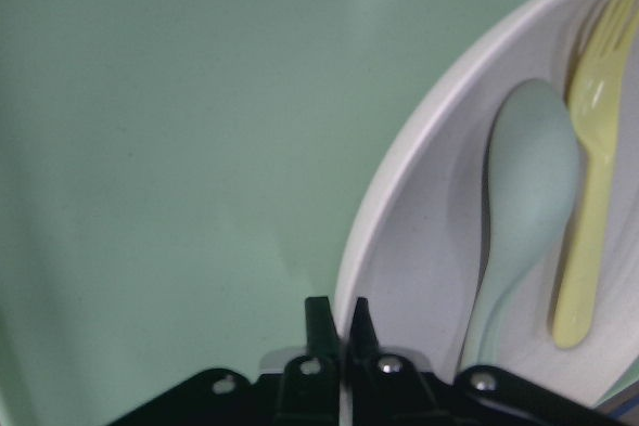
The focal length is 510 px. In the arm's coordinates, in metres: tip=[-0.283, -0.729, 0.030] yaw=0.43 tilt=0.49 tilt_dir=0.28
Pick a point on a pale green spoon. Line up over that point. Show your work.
Pale green spoon: at (534, 150)
Going straight down, the gripper lands at: (300, 296)
Error right in the image ≈ 0.075 m
Error up in the image ≈ 0.050 m
Image right, in the arm's axes = (cos(yaw), sin(yaw)) = (cos(0.43), sin(0.43)) = (0.909, 0.417)
Image up, in the arm's axes = (-sin(yaw), cos(yaw)) = (-0.417, 0.909)
Move = error right * image right + error up * image up = 0.075 * (0.909, 0.417) + 0.050 * (-0.417, 0.909) = (0.047, 0.077) m
Goal = tip + move = (-0.283, -0.729) + (0.047, 0.077) = (-0.236, -0.652) m
Distance to move = sqrt(0.047^2 + 0.077^2) = 0.090 m
Lined up already (within 0.02 m)? 0.090 >= 0.02, so no
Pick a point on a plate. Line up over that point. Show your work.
Plate: at (416, 249)
Going straight down, the gripper lands at: (300, 296)
Error right in the image ≈ 0.038 m
Error up in the image ≈ 0.016 m
Image right, in the arm's axes = (cos(yaw), sin(yaw)) = (cos(0.43), sin(0.43)) = (0.909, 0.417)
Image up, in the arm's axes = (-sin(yaw), cos(yaw)) = (-0.417, 0.909)
Move = error right * image right + error up * image up = 0.038 * (0.909, 0.417) + 0.016 * (-0.417, 0.909) = (0.028, 0.030) m
Goal = tip + move = (-0.283, -0.729) + (0.028, 0.030) = (-0.255, -0.699) m
Distance to move = sqrt(0.028^2 + 0.030^2) = 0.041 m
Lined up already (within 0.02 m)? 0.041 >= 0.02, so no
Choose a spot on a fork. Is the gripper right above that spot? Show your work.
Fork: at (597, 85)
Going straight down, the gripper lands at: (300, 296)
Error right in the image ≈ 0.101 m
Error up in the image ≈ 0.071 m
Image right, in the arm's axes = (cos(yaw), sin(yaw)) = (cos(0.43), sin(0.43)) = (0.909, 0.417)
Image up, in the arm's axes = (-sin(yaw), cos(yaw)) = (-0.417, 0.909)
Move = error right * image right + error up * image up = 0.101 * (0.909, 0.417) + 0.071 * (-0.417, 0.909) = (0.062, 0.107) m
Goal = tip + move = (-0.283, -0.729) + (0.062, 0.107) = (-0.221, -0.622) m
Distance to move = sqrt(0.062^2 + 0.107^2) = 0.124 m
Lined up (within 0.02 m)? 0.124 >= 0.02, so no
